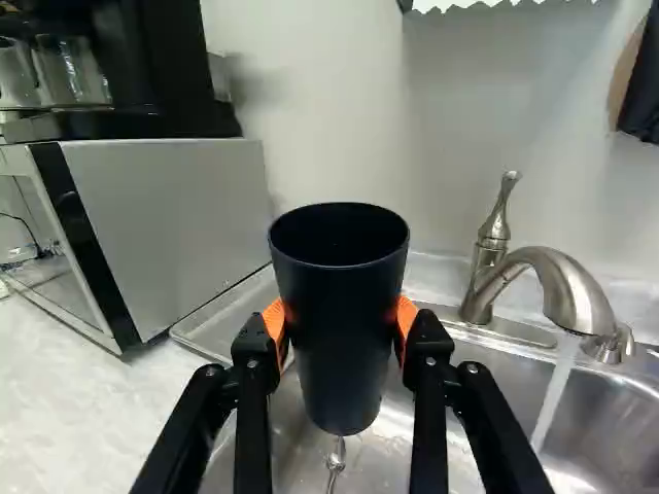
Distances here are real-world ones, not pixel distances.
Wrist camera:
Distance from the spot at [362, 291] to the spot at [511, 95]? Reply in plain English. Roughly 0.479 meters in a straight line.
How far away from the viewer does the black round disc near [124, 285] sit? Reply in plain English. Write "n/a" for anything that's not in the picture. n/a
From this vantage point, how far off is the spot at [163, 389]? Reply in plain English. About 0.338 meters from the camera.
How far away from the viewer does the brushed-metal faucet near [560, 279] sit? Reply in plain English. Write "n/a" for anything that's not in the picture. The depth is 0.223 meters.
